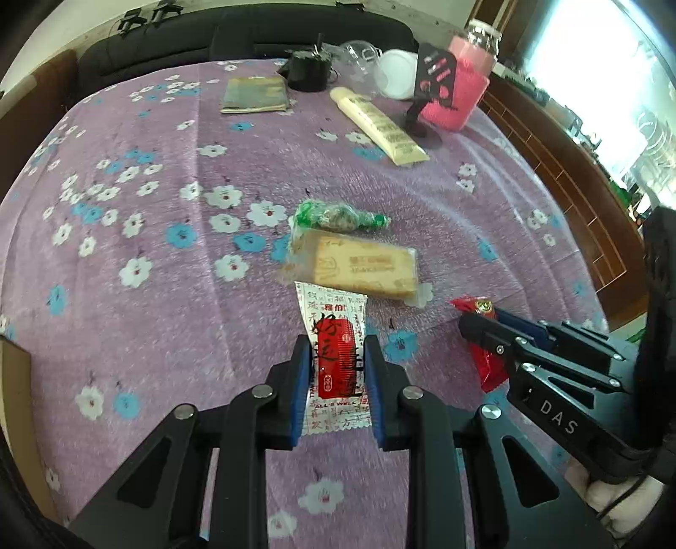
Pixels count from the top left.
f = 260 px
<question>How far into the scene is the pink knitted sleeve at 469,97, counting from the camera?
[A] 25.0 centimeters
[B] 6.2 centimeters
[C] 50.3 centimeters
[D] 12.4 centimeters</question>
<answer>A</answer>
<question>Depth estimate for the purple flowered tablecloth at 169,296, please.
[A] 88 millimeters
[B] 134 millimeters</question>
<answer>B</answer>
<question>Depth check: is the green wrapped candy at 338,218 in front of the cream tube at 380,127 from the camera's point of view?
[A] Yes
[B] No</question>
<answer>A</answer>
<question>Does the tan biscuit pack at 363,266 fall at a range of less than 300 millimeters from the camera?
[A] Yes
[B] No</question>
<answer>A</answer>
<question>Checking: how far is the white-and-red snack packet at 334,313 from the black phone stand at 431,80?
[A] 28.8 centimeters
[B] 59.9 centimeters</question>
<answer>A</answer>
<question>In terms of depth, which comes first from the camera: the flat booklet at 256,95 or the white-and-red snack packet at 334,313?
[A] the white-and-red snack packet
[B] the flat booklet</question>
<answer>A</answer>
